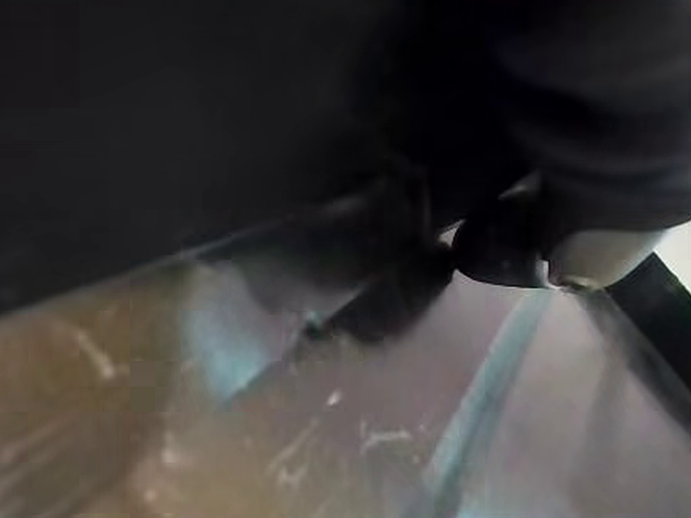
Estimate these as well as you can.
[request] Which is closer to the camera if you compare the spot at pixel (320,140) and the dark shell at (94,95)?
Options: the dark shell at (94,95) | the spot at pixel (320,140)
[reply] the dark shell at (94,95)
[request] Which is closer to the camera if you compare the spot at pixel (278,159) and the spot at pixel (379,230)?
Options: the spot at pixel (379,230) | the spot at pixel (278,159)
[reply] the spot at pixel (278,159)
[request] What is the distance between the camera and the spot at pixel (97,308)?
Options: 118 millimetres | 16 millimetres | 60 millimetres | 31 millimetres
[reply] 60 millimetres
